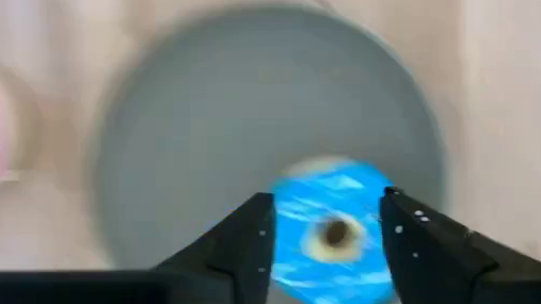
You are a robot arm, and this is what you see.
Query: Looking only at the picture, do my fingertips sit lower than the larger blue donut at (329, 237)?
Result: no
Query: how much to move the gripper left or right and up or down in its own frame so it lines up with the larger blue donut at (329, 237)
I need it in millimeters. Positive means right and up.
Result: (8, -58)
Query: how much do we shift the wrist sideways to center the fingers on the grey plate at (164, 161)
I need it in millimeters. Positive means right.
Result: -88
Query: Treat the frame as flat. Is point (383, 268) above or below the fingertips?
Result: below
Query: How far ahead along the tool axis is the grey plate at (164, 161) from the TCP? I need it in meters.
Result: 0.094
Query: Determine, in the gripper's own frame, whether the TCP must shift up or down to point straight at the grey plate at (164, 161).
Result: down
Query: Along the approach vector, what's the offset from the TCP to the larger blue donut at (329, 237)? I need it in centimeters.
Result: 6.0
